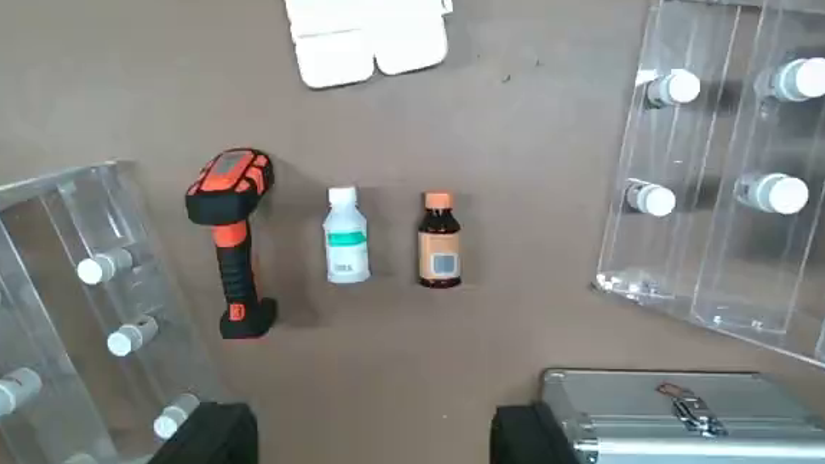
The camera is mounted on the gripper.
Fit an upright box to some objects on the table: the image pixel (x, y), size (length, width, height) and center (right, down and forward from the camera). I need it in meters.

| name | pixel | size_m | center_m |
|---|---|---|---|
| white plastic bottle | [778, 193] | [0.032, 0.030, 0.132] | [0.313, -0.043, 0.515] |
| white plastic bottle | [679, 86] | [0.031, 0.029, 0.060] | [0.249, -0.138, 0.538] |
| red black cordless screwdriver | [229, 188] | [0.185, 0.064, 0.098] | [-0.179, 0.010, 0.575] |
| white plastic bottle | [656, 200] | [0.030, 0.028, 0.061] | [0.236, -0.035, 0.558] |
| brown medicine bottle | [439, 230] | [0.097, 0.042, 0.042] | [0.029, 0.007, 0.590] |
| white plastic bottle | [345, 227] | [0.101, 0.044, 0.043] | [-0.069, 0.001, 0.594] |
| white plastic bottle | [101, 267] | [0.030, 0.029, 0.058] | [-0.337, 0.036, 0.611] |
| white plastic bottle | [127, 339] | [0.030, 0.029, 0.058] | [-0.313, 0.115, 0.625] |

